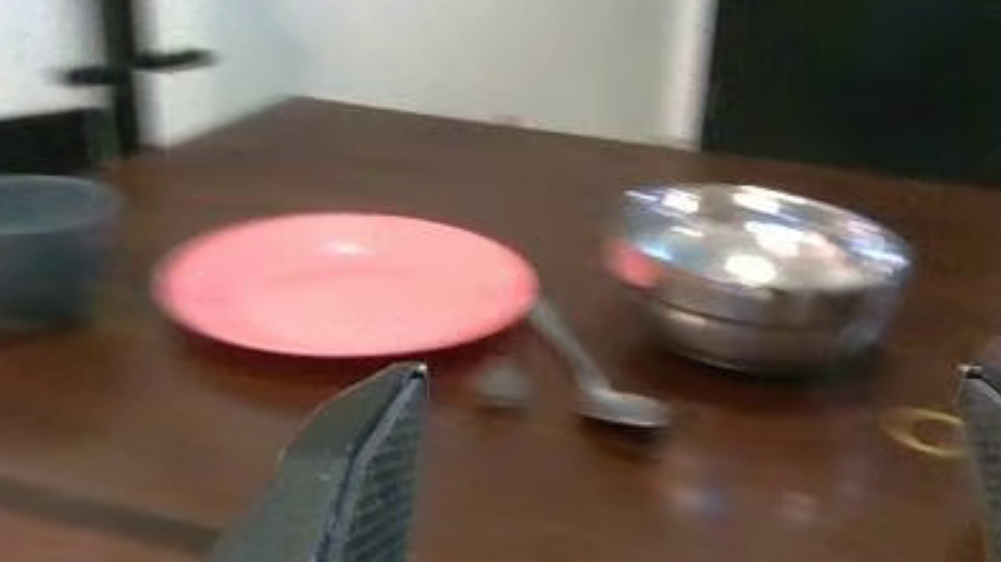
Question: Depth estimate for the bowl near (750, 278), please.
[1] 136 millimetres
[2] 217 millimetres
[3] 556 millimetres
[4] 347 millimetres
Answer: [3] 556 millimetres

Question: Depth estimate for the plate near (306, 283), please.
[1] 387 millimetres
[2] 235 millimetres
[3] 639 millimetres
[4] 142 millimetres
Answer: [3] 639 millimetres

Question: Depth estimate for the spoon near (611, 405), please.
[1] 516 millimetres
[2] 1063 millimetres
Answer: [1] 516 millimetres

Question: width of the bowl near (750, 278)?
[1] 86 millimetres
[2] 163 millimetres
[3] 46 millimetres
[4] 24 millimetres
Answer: [2] 163 millimetres

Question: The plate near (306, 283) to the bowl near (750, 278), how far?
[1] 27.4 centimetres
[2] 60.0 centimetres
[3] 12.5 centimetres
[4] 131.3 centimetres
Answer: [1] 27.4 centimetres

